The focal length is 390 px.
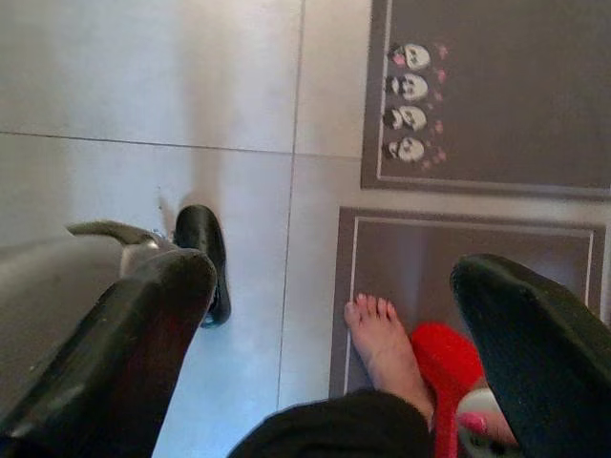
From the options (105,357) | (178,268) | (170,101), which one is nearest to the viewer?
(105,357)

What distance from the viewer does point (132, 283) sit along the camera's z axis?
75 millimetres

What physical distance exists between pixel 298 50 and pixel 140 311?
2.079ft

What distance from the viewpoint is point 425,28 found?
0.619 m

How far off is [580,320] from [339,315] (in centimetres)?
58.6

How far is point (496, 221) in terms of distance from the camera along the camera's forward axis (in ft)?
2.132

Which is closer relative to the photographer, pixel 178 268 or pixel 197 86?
pixel 178 268

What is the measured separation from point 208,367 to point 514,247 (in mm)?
568

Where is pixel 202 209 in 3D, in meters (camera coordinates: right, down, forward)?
(-0.155, -0.027, 0.613)

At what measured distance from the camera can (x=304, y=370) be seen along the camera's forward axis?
67.5 cm

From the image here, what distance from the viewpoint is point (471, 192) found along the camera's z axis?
0.640m

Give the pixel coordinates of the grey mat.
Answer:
(495, 85)

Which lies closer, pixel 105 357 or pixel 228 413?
pixel 105 357

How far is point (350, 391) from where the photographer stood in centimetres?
65.7

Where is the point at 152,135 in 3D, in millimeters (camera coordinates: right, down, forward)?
(-239, -148, 619)

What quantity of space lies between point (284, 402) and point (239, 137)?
18.24 inches

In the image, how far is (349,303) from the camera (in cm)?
63.5

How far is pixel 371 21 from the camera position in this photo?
2.047ft
